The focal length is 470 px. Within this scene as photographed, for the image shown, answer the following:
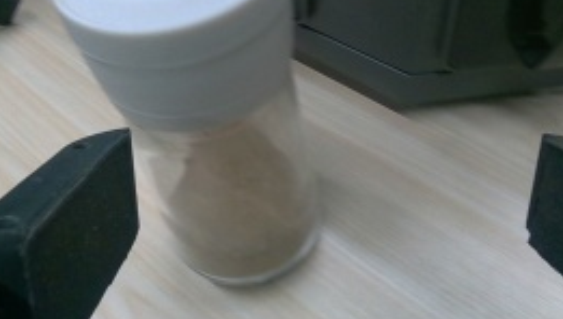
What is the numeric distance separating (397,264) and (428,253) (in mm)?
14

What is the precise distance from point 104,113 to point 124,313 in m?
0.114

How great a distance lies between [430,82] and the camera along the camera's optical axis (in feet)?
0.716

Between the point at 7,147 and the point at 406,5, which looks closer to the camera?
the point at 406,5

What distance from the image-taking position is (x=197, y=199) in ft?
0.504

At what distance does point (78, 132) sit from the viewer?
0.254 meters

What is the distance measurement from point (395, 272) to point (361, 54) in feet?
0.328

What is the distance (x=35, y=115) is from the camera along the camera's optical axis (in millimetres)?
264

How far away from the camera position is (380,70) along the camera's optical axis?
22.0 cm

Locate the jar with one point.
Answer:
(190, 91)

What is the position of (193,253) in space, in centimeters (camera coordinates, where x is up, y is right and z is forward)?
(-3.6, -3.4, 18.4)

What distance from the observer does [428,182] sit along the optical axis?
0.222 m

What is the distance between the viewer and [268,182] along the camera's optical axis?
15.6cm

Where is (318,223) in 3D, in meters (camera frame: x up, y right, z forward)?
(-0.027, 0.016, 0.207)

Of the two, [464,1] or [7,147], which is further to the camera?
[7,147]

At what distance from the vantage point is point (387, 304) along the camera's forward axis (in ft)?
0.626

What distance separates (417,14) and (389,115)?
0.073 metres
